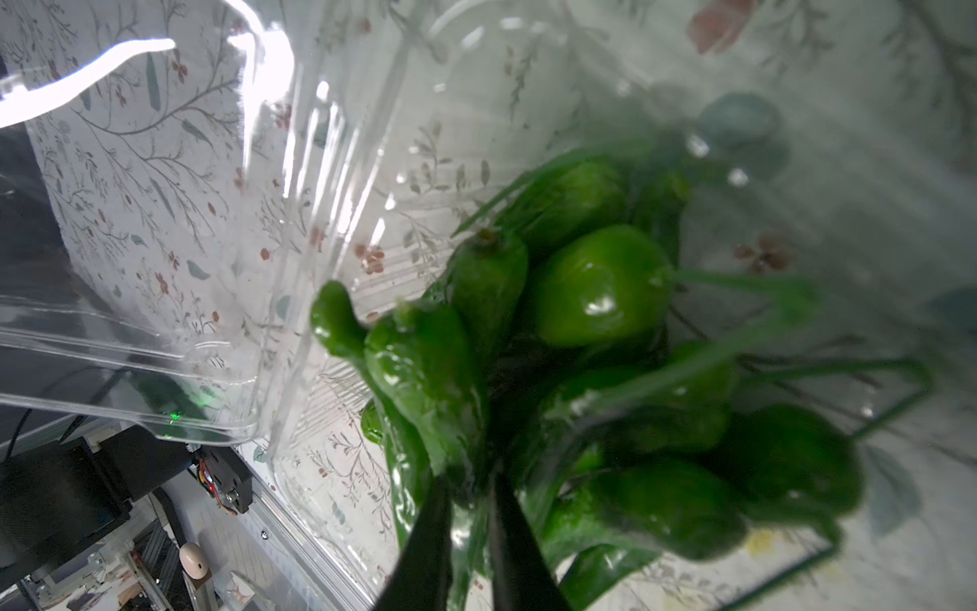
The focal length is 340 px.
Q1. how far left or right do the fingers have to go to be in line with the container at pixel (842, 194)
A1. right: 7.7 centimetres

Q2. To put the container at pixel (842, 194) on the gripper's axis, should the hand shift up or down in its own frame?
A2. up

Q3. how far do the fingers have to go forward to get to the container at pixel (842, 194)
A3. roughly 1.1 centimetres

